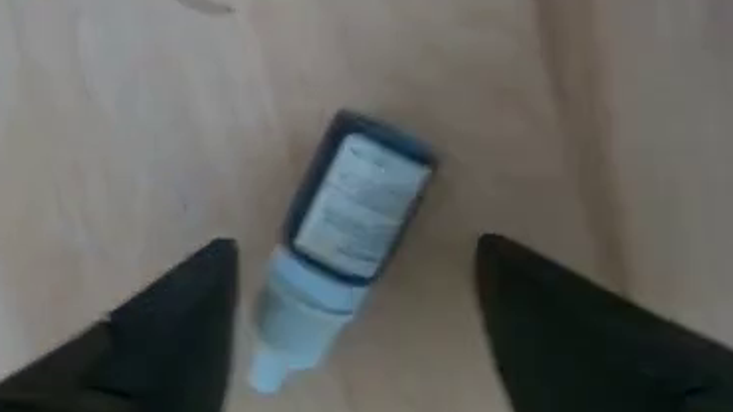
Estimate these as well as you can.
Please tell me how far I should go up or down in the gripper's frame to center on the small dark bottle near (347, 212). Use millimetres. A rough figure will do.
12 up
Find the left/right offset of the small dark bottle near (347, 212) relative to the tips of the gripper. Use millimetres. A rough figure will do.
2 to the left
